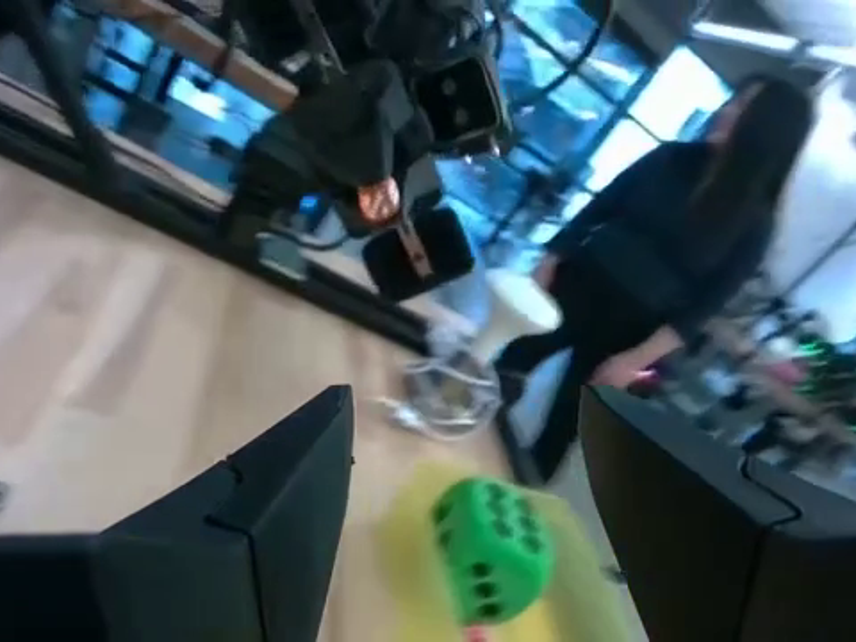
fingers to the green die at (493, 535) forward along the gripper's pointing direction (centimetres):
23
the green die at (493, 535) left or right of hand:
right
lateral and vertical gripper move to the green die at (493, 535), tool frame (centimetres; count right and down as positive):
(4, 23)
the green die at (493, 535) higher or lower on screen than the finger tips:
lower
